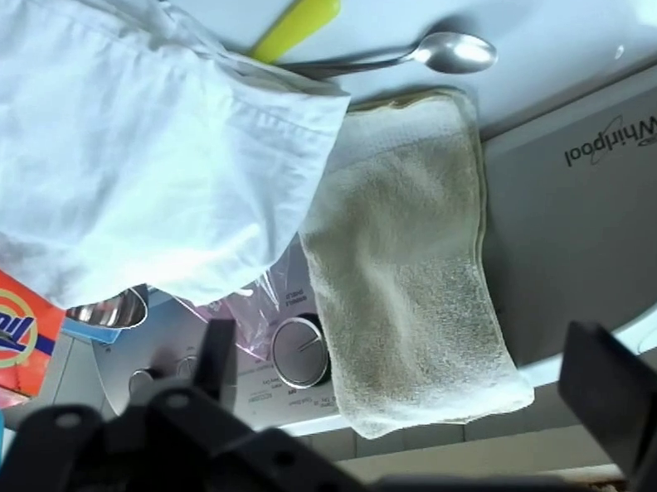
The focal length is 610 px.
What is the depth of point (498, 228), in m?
0.470
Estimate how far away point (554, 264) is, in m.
0.446
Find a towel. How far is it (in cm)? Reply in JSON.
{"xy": [411, 258], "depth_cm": 49.0}
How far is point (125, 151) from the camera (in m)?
0.369
